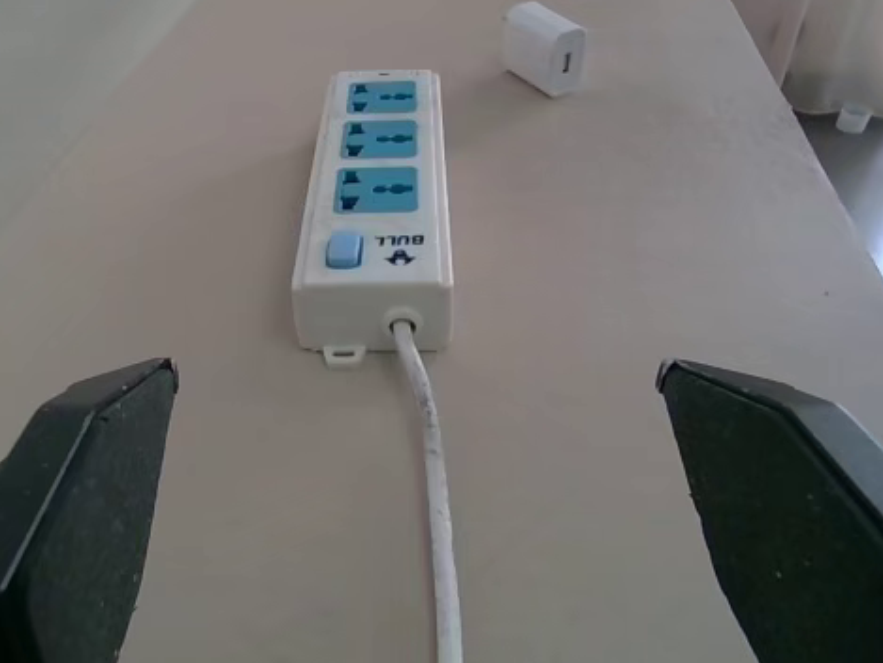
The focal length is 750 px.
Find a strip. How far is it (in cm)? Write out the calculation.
Position in the image: (373, 202)
Edges: (302, 218), (447, 218)
Size in the image = 447 - 302 = 145 px
Actual size ≈ 5.4 cm
Depth = focal length · actual size / size in the image = 750 · 5.4 / 145 = 27.9 cm
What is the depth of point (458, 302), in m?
0.292
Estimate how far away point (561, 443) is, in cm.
24.0
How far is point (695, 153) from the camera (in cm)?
36.0
